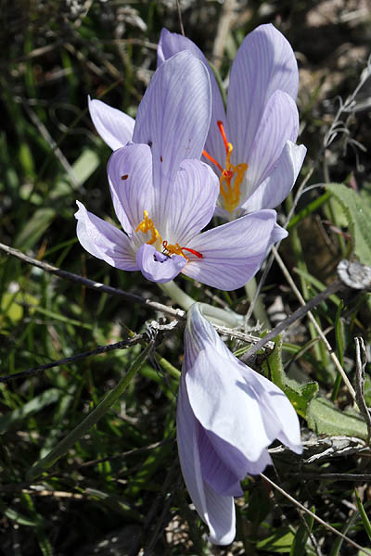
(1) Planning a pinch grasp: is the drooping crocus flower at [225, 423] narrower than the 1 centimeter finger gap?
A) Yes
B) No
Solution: B
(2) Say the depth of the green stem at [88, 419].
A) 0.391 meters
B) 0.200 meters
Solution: B
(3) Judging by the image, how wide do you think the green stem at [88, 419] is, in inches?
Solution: 0.1 inches
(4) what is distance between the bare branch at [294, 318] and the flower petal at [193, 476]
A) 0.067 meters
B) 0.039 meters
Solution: B
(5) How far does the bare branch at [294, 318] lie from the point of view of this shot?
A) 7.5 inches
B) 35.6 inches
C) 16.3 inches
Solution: A
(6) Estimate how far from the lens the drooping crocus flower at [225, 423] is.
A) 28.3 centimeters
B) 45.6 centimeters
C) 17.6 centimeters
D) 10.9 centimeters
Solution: C
